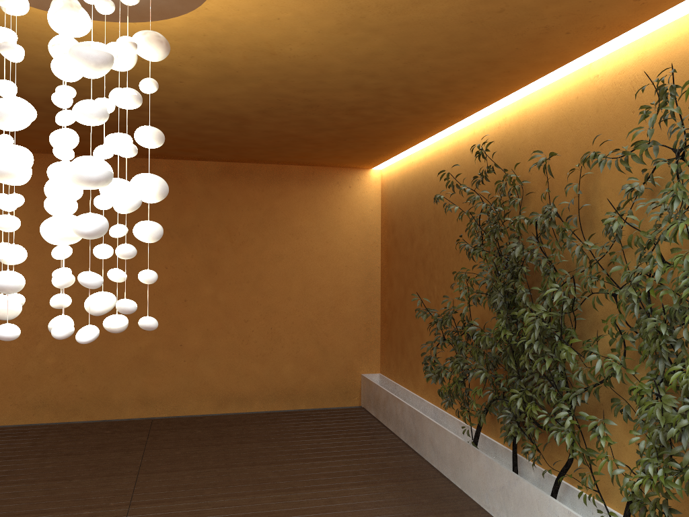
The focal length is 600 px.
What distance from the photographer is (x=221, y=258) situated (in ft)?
23.4

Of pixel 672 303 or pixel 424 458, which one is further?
pixel 424 458

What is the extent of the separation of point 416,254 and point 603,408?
10.3 ft

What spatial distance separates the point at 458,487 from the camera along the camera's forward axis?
4.76 metres

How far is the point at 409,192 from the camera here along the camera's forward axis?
661 cm

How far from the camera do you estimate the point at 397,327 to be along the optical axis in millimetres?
6970

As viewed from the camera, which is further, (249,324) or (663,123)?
(249,324)

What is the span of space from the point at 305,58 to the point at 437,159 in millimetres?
2587

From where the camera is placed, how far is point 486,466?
14.2 feet

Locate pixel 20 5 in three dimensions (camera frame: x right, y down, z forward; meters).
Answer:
(-1.13, -0.88, 2.08)

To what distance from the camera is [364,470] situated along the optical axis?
201 inches

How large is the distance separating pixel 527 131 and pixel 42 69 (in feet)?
10.7

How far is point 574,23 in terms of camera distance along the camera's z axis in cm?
301

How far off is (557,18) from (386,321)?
485 centimetres

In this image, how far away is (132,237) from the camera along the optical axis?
687 centimetres

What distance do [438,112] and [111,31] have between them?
8.43 feet

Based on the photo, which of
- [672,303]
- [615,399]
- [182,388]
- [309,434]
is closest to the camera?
[672,303]

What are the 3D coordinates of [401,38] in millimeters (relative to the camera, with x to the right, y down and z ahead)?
(308, -1189, 3229)

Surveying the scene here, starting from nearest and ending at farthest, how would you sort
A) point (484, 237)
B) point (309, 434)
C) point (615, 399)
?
point (615, 399)
point (484, 237)
point (309, 434)

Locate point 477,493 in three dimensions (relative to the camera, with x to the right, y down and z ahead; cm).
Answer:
(99, 175, 444)

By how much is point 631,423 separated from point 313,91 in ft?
9.53

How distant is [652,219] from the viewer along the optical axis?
2701 millimetres
